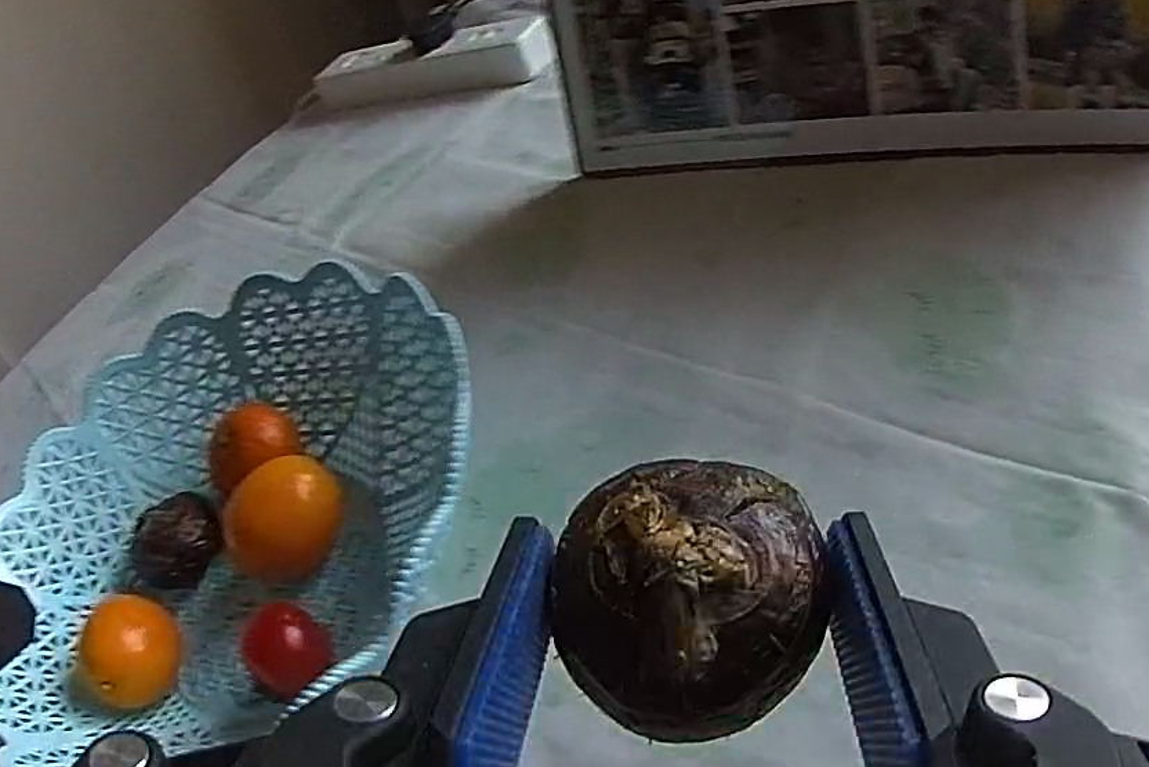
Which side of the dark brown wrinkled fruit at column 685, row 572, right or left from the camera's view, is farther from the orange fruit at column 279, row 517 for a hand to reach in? right
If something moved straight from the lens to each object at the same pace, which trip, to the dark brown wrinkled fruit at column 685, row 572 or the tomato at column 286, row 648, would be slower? the tomato
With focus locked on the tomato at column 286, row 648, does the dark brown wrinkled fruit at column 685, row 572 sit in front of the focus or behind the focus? in front of the focus
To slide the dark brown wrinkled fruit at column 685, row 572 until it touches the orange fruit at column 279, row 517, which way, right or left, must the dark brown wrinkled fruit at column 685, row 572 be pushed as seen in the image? left
